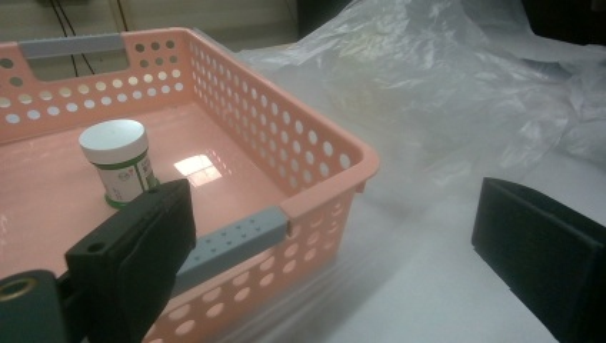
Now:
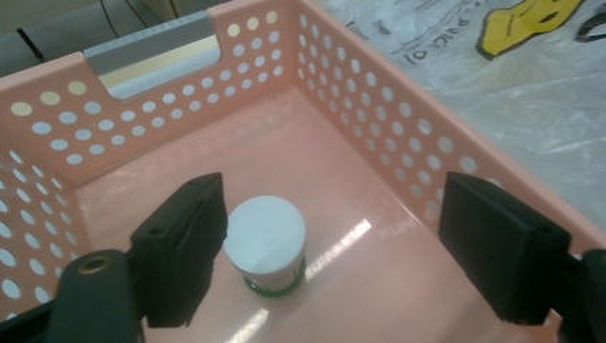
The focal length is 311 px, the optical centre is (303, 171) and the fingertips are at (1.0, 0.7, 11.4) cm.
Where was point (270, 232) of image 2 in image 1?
[117, 133]
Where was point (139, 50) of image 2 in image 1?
[62, 47]
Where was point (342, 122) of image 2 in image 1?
[223, 120]
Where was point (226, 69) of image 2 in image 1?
[133, 76]
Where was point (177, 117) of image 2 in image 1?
[90, 107]
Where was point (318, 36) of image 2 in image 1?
[203, 58]
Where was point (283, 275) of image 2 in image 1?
[126, 169]
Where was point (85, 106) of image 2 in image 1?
[9, 79]
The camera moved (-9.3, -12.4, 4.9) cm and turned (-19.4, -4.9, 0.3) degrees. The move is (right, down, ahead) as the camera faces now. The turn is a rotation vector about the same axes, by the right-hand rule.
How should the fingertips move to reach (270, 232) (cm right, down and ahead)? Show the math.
Same point in image 1: (117, 133)
Lens distortion: small
Without the rotation = (117, 133) rotated by (19.4, 4.9, -0.3) degrees = (134, 23)
Parallax in y = 23 − 232 = -209 px
Pixels from centre = 23 − 171 = -148 px
Depth = (focal length × move down − pixels from centre × move ahead) / parallax = (311 × (-12.4) − (-148) × 4.9) / (-209) = (-3856.4 − (-725.2)) / (-209) = -3131.2 / (-209) = 15.0 cm
Right of the camera = (x − centre x) × depth / focal length = (270 − 303) × 15.0 / 311 = -1.6 cm
Down from the camera = (y − centre y) × depth / focal length = (232 − 171) × 15.0 / 311 = 2.9 cm
Offset = (right, down, depth) − fingertips = (-1.6, 2.9, 15.0) − (1.0, 0.7, 11.4) = (-2.6, 2.2, 3.6) cm
Is that point where the fingertips would close? no
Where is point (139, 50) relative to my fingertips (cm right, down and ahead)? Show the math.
Same point in image 1: (62, 47)
Lens distortion: small
Without the rotation = (62, 47) rotated by (19.4, 4.9, -0.3) degrees = (55, -84)
Parallax in y = -84 − 50 = -134 px
Pixels from centre = -84 − 171 = -255 px
Depth = (focal length × move down − pixels from centre × move ahead) / parallax = (311 × (-12.4) − (-255) × 4.9) / (-134) = (-3856.4 − (-1249.5)) / (-134) = -2606.9 / (-134) = 19.5 cm
Right of the camera ≈ -10.4 cm
Down from the camera ≈ -7.7 cm
Offset = (right, down, depth) − fingertips = (-10.4, -7.7, 19.5) − (1.0, 0.7, 11.4) = (-11.4, -8.4, 8.1) cm
Is that point where the fingertips would close? no
